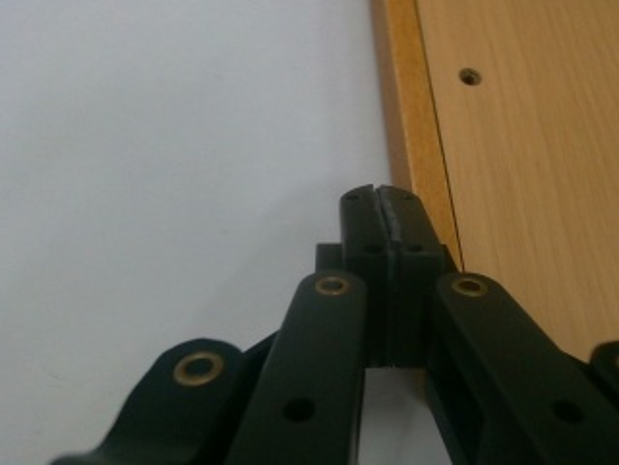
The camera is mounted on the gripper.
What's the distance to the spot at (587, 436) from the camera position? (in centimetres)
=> Estimated at 4.5 cm.
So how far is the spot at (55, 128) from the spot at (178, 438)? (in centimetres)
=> I get 11.3 cm.
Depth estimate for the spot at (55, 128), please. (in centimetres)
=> The spot at (55, 128) sits about 13.0 cm away.
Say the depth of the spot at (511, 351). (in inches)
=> Somewhere near 2.3 in.
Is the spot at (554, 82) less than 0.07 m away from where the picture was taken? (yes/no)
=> No.
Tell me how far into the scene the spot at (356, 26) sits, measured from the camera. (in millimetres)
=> Roughly 147 mm.
